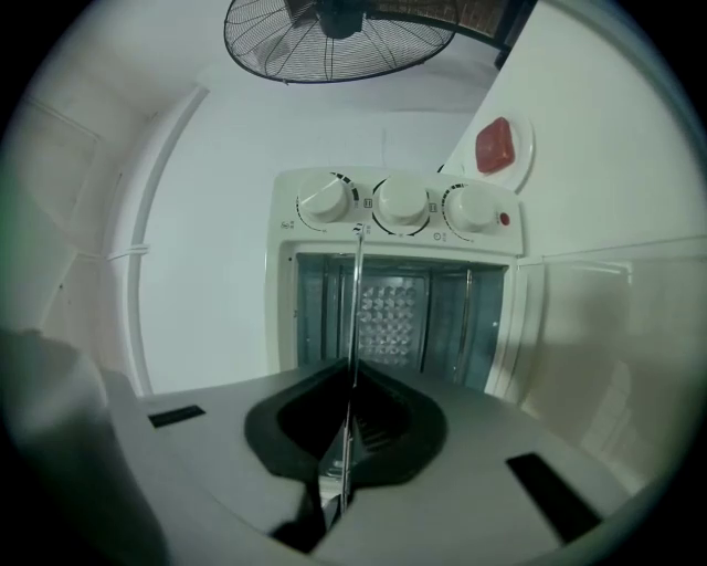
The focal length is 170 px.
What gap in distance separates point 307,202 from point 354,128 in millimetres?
511

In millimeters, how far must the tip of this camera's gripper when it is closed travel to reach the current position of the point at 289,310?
68

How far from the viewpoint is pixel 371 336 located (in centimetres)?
37.9

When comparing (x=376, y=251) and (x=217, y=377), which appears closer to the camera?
(x=376, y=251)

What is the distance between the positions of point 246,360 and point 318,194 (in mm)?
514

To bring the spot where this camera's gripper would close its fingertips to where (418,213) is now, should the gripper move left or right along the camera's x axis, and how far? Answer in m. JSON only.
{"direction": "right", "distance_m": 0.054}

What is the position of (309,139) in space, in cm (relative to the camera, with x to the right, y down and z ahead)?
(-14.5, -44.6, 42.7)

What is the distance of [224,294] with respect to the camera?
1.398 feet

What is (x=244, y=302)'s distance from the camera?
0.420 m

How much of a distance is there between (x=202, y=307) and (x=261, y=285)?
0.854ft

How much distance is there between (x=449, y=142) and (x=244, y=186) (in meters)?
0.660

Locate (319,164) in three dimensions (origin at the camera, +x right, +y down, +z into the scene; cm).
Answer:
(-10.4, -33.6, 41.9)

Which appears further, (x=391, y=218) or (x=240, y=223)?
(x=240, y=223)

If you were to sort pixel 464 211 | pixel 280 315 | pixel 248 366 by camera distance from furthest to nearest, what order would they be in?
pixel 248 366, pixel 280 315, pixel 464 211

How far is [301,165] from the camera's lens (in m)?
0.424

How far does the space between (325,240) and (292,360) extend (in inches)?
4.56

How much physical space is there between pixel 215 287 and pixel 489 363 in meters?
0.654

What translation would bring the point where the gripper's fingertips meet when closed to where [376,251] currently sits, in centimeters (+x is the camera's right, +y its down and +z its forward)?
(2.4, -7.7, 2.9)

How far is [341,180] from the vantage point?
12.8cm

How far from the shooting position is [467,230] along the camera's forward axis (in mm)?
122

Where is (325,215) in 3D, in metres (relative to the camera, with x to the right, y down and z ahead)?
(-0.024, -0.051, 0.124)

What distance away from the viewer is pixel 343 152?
41.5 centimetres

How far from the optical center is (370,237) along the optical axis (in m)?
0.129

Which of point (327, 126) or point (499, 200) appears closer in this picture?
point (499, 200)

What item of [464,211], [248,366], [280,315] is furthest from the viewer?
[248,366]

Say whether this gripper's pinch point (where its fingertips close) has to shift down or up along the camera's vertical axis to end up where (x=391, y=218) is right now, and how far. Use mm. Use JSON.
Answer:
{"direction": "up", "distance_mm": 101}

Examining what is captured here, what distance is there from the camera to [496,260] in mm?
129
